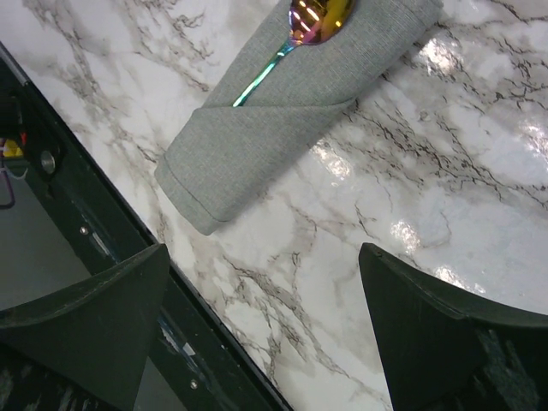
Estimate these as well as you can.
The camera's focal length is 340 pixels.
What distance is the spot at (365, 366) from the camera at, in inches? Roughly is fine. 11 in
Could you check if the spot at (508, 164) is closer to the camera than 3 in? Reply YES or NO. NO
Guess how far the spot at (207, 343) is from the lens. Give it in inches. Roughly is fine. 15 in
distance camera the spot at (344, 375)
Give it in inches. Roughly is fine. 12 in
What's the distance from my viewpoint to the spot at (431, 290), in inches? Roughly is fine. 4 in
Camera-to-spot at (272, 163) range, in inches? Roughly is fine. 10 in
Please tell me the depth of the spot at (425, 384) as seen from the camera. Give it in inches. Roughly is fine. 3 in
